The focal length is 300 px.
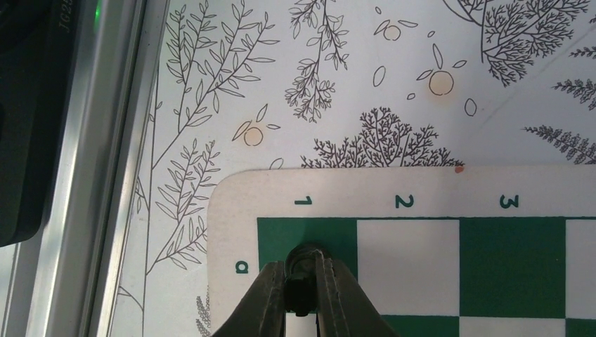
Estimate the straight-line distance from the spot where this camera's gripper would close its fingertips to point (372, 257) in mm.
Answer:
31

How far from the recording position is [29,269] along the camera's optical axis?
0.401ft

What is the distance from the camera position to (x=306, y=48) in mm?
114

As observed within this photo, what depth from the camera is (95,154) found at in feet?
0.394

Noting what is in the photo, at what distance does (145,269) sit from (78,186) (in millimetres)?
43

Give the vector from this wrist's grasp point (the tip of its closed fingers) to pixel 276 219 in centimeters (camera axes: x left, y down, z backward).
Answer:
(1.1, -1.6, -2.0)

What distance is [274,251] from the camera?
0.116 m

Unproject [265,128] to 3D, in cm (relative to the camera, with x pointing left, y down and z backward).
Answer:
(1.3, -1.6, -11.6)

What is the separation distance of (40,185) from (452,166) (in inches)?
6.17

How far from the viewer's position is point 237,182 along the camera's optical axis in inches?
4.57

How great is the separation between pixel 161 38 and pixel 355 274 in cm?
11.8

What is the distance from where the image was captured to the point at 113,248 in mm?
122

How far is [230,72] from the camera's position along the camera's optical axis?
116 mm

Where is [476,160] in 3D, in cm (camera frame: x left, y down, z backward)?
(-6.5, -0.4, -11.0)

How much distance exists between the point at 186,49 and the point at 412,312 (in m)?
0.133

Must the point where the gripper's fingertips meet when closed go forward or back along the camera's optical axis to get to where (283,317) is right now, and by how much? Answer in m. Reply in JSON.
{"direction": "back", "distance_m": 0.035}

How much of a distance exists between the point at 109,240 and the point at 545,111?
6.89 inches

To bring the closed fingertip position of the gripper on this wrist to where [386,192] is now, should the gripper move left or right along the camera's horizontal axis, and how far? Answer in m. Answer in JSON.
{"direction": "right", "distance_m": 0.031}

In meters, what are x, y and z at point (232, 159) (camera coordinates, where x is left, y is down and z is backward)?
(0.026, -0.005, -0.117)

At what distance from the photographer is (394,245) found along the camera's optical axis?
0.368ft

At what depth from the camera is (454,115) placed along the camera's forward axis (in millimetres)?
110
